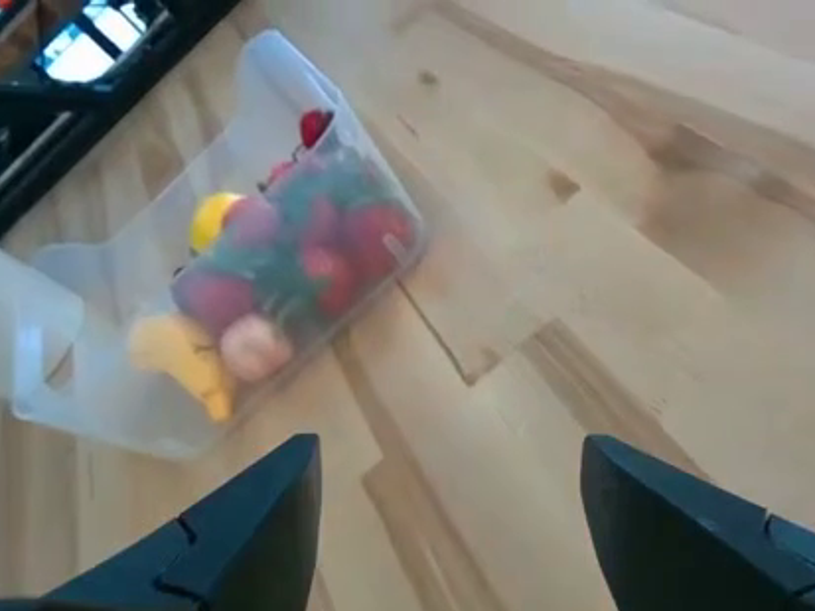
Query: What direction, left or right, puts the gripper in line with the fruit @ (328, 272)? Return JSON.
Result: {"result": "left"}
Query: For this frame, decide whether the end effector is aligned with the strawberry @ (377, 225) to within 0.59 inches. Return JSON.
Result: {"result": false}
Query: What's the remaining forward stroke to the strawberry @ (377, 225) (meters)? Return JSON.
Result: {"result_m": 0.193}
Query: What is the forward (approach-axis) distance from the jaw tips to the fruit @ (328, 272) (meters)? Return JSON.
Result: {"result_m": 0.186}
